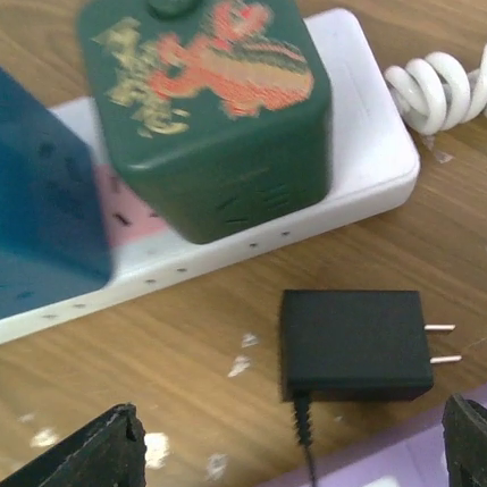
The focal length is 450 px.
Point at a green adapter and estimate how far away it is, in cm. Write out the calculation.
Location: (211, 90)
Opposite edges: (104, 134), (327, 74)
Span in pixels = sqrt((327 - 104)^2 + (134 - 74)^2) = 231 px
True span ≈ 5.4 cm
Depth = focal length * true span / span in pixels = 450 * 5.4 / 231 = 10.5 cm
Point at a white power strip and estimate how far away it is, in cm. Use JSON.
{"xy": [375, 152], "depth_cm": 15.8}
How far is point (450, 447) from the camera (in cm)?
9.4
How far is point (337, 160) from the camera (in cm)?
15.8
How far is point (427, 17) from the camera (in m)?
0.204
